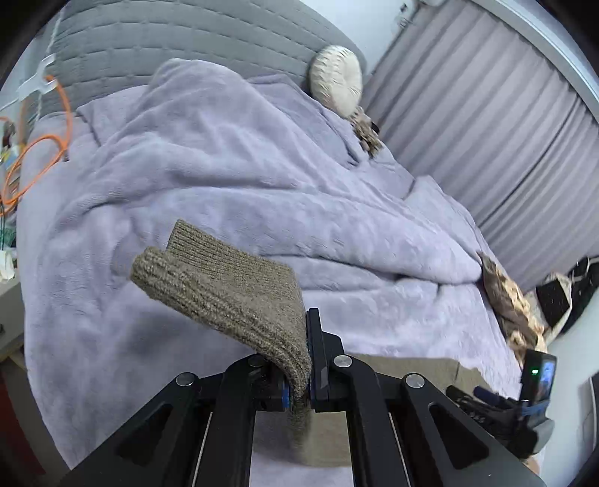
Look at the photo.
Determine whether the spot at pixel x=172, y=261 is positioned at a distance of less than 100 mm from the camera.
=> Yes.
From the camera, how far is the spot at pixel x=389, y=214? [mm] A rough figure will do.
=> 373
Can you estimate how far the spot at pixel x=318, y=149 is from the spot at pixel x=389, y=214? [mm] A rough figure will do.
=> 206
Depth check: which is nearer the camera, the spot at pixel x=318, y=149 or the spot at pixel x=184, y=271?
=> spot at pixel x=184, y=271
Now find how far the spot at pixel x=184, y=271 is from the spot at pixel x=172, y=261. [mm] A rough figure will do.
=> 5
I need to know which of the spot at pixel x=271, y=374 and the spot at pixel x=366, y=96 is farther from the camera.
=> spot at pixel x=366, y=96
